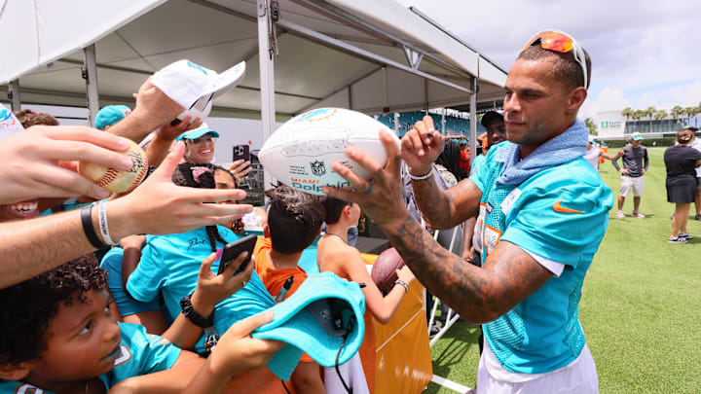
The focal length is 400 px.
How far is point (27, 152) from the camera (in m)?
0.531
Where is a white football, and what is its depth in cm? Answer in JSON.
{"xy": [321, 148], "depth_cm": 74.1}
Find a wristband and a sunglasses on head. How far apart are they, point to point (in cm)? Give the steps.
Wristband: pixel (90, 227), depth ≈ 54.3 cm
Sunglasses on head: pixel (560, 47), depth ≈ 82.4 cm
Difference in the image plane ≈ 85.9 cm
Depth difference = 82.4 − 54.3 = 28.1 cm
Straight-line distance = √(difference in the image plane² + depth difference²) = √(85.9² + 28.1²) = 90.4 cm
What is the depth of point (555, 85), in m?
0.823
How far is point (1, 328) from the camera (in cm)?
60.8
